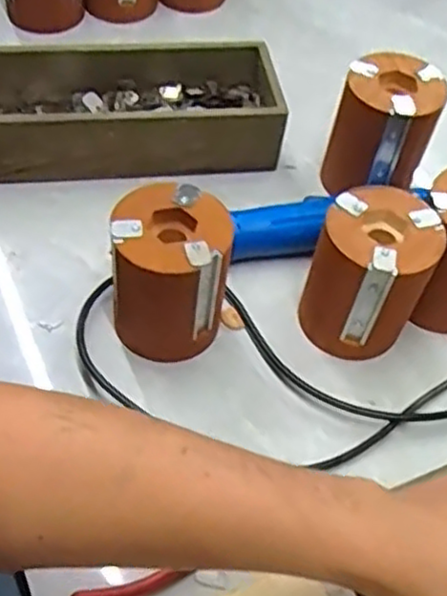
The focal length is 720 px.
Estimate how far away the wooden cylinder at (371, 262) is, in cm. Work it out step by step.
Edge pixels: (408, 190), (326, 353)
Physical size ≈ 13.0 cm
Apparent size = √((408 - 326)² + (353 - 190)²) = 182 px
Distance from the camera = focal length · physical size / apparent size = 720 · 13.0 / 182 = 51.4 cm
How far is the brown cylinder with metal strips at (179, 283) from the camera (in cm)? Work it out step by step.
Edge pixels: (171, 181), (171, 362)
Physical size ≈ 12.5 cm
Apparent size = 362 - 181 = 181 px
Distance from the camera = focal length · physical size / apparent size = 720 · 12.5 / 181 = 49.7 cm
